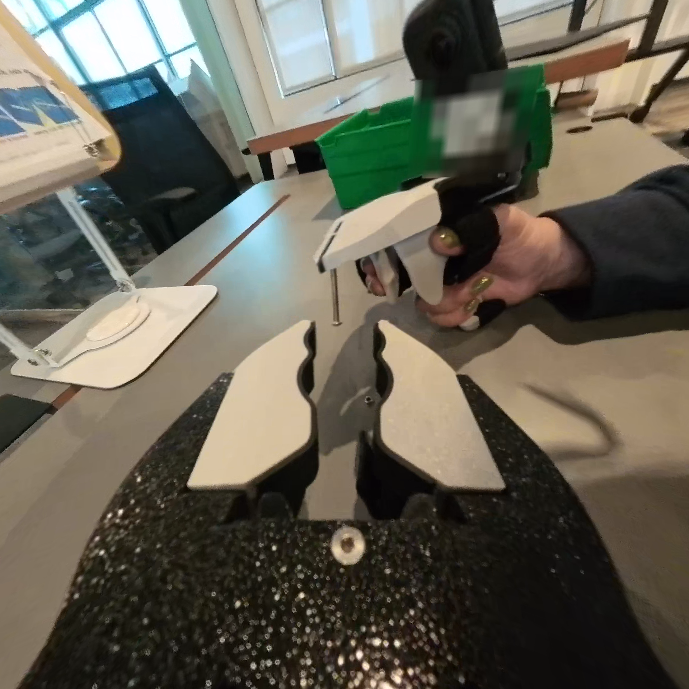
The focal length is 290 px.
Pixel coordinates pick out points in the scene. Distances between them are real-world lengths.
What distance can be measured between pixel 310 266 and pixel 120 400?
0.242 m

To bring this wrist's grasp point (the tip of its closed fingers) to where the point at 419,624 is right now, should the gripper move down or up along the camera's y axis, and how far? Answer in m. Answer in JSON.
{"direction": "down", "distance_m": 0.049}

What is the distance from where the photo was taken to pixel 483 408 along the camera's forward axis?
0.082 metres

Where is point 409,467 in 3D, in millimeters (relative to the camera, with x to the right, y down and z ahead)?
(15, 28, 67)

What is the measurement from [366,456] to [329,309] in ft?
0.514

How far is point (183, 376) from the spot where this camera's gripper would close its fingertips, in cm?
19.6

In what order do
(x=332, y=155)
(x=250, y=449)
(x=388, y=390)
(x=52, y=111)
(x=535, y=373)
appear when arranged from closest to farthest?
1. (x=250, y=449)
2. (x=388, y=390)
3. (x=535, y=373)
4. (x=52, y=111)
5. (x=332, y=155)

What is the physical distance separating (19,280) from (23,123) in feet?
11.678

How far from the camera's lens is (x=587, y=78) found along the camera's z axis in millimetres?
2475

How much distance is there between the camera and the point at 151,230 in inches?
37.32

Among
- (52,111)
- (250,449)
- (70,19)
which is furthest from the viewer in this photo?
(70,19)

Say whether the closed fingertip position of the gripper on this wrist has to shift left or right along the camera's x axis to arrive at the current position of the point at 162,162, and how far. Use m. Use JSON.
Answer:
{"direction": "left", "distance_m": 0.640}

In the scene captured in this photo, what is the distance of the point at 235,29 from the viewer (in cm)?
316.0

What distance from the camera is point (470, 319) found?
0.212m

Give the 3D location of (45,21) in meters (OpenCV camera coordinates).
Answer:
(-3.831, -4.134, 3.702)

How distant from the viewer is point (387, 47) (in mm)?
3044

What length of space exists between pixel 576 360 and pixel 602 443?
0.057 m

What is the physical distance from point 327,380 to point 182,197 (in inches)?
30.49

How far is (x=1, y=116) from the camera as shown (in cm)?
26.5

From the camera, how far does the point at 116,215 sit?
9.409 ft

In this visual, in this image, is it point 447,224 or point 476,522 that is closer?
point 476,522

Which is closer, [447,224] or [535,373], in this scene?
[447,224]

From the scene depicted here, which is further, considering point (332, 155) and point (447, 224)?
point (332, 155)

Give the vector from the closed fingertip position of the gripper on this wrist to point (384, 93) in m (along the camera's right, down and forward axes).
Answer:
(0.103, -0.639, 0.603)

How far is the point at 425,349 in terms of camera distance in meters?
0.107

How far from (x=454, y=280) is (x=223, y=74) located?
459.1 centimetres

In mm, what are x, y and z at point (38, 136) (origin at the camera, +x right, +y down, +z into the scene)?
(-301, -205, 284)
